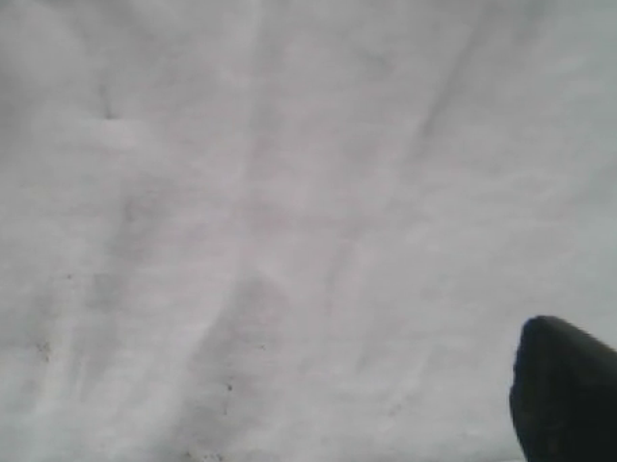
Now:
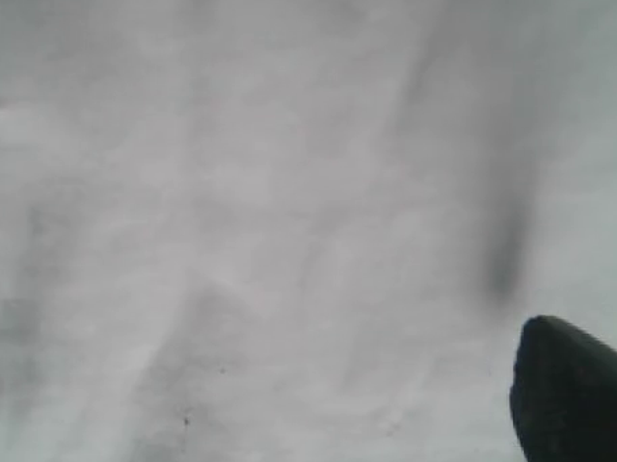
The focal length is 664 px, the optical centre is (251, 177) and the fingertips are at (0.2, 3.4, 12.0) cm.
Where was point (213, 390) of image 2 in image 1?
[254, 363]
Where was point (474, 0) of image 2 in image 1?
[480, 59]
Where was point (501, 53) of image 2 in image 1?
[500, 101]
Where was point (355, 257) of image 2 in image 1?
[377, 257]
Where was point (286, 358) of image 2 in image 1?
[315, 340]
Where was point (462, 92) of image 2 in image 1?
[469, 129]
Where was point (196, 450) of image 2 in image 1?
[235, 413]
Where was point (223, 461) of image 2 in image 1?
[256, 425]
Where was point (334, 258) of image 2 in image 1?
[359, 257]
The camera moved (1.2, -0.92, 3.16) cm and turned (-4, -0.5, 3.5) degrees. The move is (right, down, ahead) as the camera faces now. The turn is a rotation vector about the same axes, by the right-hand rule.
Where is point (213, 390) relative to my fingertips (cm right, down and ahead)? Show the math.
Match in image 1: (254, 363)
Lens distortion: small
Without the rotation = (254, 363) rotated by (4, 0.5, -3.5) degrees = (269, 313)
Shift in y = 313 − 390 = -77 px
Pixels from centre = 313 − 177 = 136 px
Depth = (focal length × move down − pixels from centre × move ahead) ÷ shift = (664 × (-0.92) − 136 × 3.16) ÷ (-77) = (-610.88 − 429.76) ÷ (-77) = -1040.64 ÷ (-77) = 13.5 cm
Right of the camera = (x − centre x) × depth ÷ focal length = (213 − 251) × 13.5 ÷ 664 = -0.8 cm
Down from the camera = (y − centre y) × depth ÷ focal length = (390 − 177) × 13.5 ÷ 664 = 4.3 cm
From the fingertips = (right, down, depth) − fingertips = (-0.8, 4.3, 13.5) − (0.2, 3.4, 12.0) = (-1.0, 0.9, 1.5) cm
Between the fingers? maybe
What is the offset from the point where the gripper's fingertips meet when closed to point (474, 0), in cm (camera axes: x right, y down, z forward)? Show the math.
Match in image 1: (480, 59)
Lens distortion: small
Without the rotation = (480, 59) rotated by (4, 0.5, -3.5) degrees = (481, -4)
Shift in x = 481 − 474 = 7 px, too small to triangulate
Estimated depth ≈ 11.2 cm
Right of the camera = (x − centre x) × depth ÷ focal length = (474 − 251) × 11.2 ÷ 664 = 3.8 cm
Down from the camera = (y − centre y) × depth ÷ focal length = (0 − 177) × 11.2 ÷ 664 = -3.0 cm
From the fingertips = (right, down, depth) − fingertips = (3.8, -3.0, 11.2) − (0.2, 3.4, 12.0) = (3.6, -6.4, -0.8) cm
Between the fingers? no
